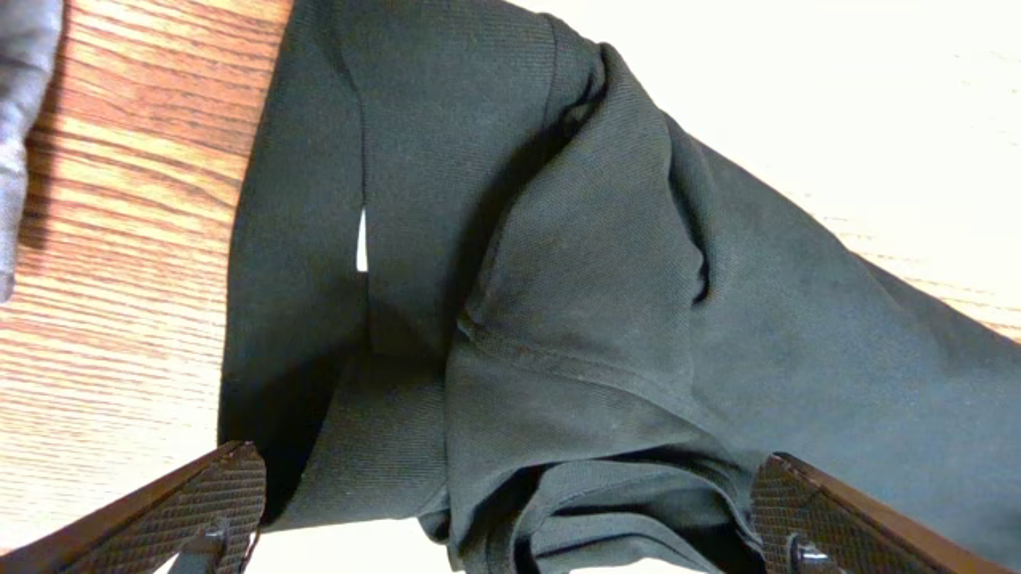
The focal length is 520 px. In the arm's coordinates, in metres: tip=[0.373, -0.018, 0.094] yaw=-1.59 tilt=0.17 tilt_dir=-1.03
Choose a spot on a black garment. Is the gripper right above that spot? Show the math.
Black garment: pixel (611, 329)
Spot straight below the gripper: (477, 319)
Gap right in the picture ≈ 0.041 m
Gap up in the picture ≈ -0.003 m
Picture right, in the arm's axes = (cos(yaw), sin(yaw)) = (cos(-1.59), sin(-1.59)) = (-0.019, -1.000)
Picture up, in the arm's axes = (-sin(yaw), cos(yaw)) = (1.000, -0.019)
Move = gap right × picture right + gap up × picture up = 0.041 × (-0.019, -1.000) + (-0.003) × (1.000, -0.019) = (-0.004, -0.041) m
New position = tip + move = (0.373, -0.018) + (-0.004, -0.041) = (0.369, -0.059) m
Length of the move = √((-0.004)² + (-0.041)²) = 0.041 m
Lined up (within 0.02 m)? 0.041 ≥ 0.02, so no
